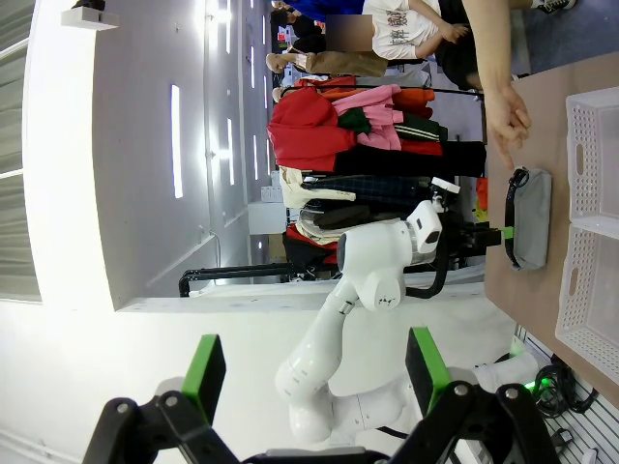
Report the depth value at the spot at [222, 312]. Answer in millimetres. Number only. 1846
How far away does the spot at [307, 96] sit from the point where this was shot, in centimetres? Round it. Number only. 167
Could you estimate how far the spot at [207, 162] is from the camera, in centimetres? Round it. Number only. 367
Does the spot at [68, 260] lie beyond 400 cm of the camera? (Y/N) N
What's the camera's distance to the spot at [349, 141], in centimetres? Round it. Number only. 170
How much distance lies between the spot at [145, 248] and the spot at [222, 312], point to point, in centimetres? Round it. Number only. 91
